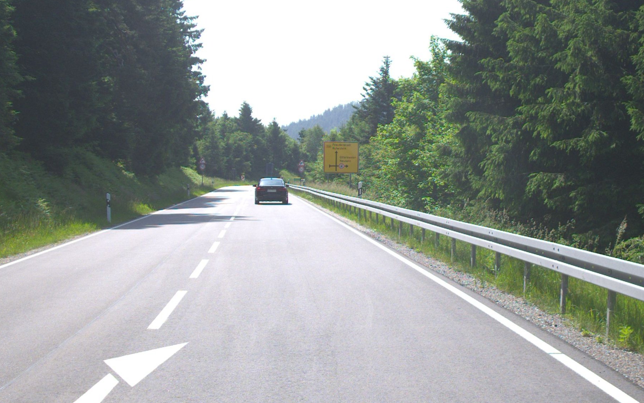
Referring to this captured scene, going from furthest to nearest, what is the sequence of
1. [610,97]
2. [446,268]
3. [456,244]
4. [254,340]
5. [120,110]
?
[120,110] → [610,97] → [456,244] → [446,268] → [254,340]

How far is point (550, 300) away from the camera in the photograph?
48.1 ft

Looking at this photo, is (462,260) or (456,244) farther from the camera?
(456,244)

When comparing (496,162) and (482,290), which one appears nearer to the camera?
(482,290)

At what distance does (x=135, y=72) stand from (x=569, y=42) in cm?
4079

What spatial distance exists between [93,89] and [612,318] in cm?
5011

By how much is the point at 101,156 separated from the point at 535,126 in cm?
2827

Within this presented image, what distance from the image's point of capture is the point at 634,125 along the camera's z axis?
35.0 metres

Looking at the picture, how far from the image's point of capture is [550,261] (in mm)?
14489

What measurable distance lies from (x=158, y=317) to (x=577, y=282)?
15.3 ft

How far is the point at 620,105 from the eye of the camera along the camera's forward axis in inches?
1370

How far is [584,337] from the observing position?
39.5ft

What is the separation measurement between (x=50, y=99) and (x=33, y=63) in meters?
1.87

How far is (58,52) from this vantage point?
2112 inches

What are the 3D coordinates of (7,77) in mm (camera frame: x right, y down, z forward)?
(-11359, -4427, 44038)

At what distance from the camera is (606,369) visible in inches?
389

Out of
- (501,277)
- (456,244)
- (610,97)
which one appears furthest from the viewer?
(610,97)

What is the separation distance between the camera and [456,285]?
56.3ft

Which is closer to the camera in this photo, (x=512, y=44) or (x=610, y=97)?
(x=610, y=97)

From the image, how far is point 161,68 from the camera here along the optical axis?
79556mm

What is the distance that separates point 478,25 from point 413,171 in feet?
81.0

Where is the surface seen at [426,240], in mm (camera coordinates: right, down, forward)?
(2293, 847, 26739)

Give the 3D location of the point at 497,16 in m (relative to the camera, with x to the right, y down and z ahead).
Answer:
(6.45, -6.71, 44.64)
